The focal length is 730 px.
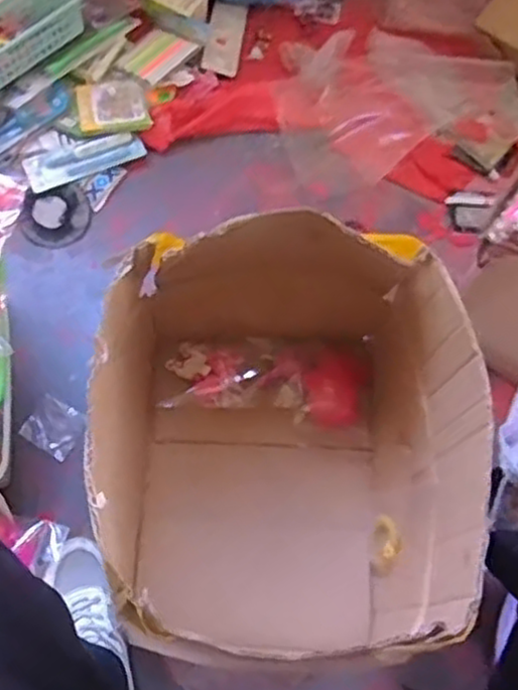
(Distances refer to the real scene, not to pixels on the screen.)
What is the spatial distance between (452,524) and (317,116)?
2.032 feet

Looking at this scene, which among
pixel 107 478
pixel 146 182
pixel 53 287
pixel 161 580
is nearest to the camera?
pixel 107 478

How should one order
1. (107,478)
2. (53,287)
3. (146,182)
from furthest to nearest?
1. (146,182)
2. (53,287)
3. (107,478)

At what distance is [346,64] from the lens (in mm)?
1082

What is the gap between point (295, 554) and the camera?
0.824 m

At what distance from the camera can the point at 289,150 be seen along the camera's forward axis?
1042 mm

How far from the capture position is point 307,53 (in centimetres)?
108.2

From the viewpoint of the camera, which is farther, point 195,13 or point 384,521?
point 195,13

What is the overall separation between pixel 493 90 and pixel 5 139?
2.201 ft

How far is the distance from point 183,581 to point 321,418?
25.3 centimetres

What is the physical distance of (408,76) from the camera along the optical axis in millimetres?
1109

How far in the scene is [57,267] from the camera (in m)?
0.928

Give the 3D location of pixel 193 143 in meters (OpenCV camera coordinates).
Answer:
(-0.095, -0.284, 1.058)

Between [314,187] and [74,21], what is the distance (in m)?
0.401

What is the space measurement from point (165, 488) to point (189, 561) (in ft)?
0.283

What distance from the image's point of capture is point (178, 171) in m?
1.049

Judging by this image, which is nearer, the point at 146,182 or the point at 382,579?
the point at 382,579

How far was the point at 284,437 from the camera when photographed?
0.872 meters

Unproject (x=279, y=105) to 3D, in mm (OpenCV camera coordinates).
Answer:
(25, -324, 1033)

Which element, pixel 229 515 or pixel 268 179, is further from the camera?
pixel 268 179

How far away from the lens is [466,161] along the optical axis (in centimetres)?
108.2

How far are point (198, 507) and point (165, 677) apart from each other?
18.8 cm

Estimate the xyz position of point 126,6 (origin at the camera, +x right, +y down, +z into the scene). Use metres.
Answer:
(-0.202, -0.505, 1.125)
